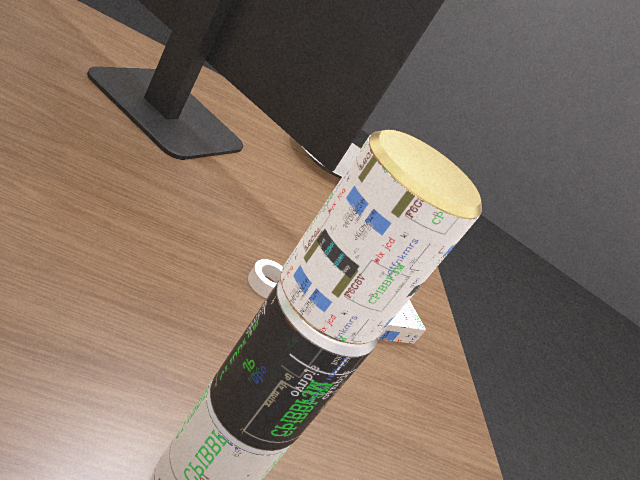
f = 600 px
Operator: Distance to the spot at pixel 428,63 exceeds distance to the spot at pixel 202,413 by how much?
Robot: That's about 126.9 inches.
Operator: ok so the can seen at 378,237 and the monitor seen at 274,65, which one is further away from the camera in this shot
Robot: The monitor is farther.
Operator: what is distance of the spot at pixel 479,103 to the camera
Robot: It's 143.1 inches away.
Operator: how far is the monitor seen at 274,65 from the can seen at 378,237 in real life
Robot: Roughly 22.2 inches.
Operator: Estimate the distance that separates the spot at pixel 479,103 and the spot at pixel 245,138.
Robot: About 114.9 inches apart.
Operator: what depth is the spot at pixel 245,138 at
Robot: Close to 39.9 inches.
